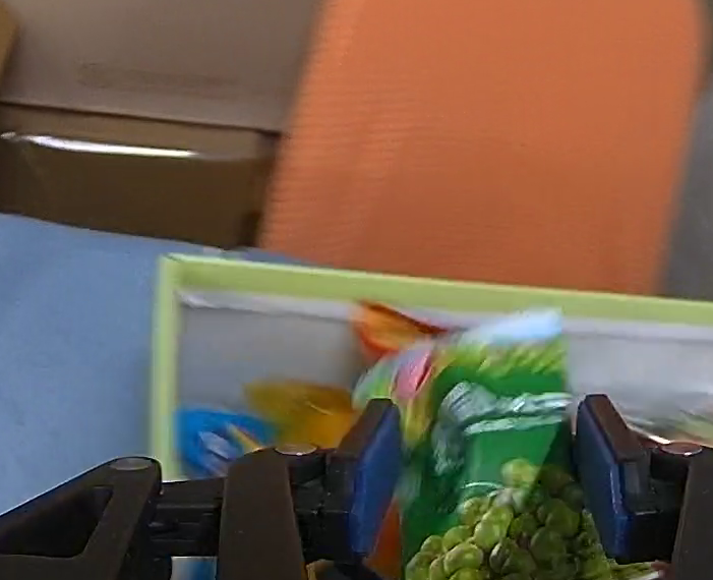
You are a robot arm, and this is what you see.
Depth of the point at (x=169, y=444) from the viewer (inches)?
Roughly 7.7 in.
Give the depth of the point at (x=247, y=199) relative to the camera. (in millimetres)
It's roughly 740 mm from the lens.
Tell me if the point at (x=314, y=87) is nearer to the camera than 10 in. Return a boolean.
false
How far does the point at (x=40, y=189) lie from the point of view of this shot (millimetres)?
Depth: 688 mm.
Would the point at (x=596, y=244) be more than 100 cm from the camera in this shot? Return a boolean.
false
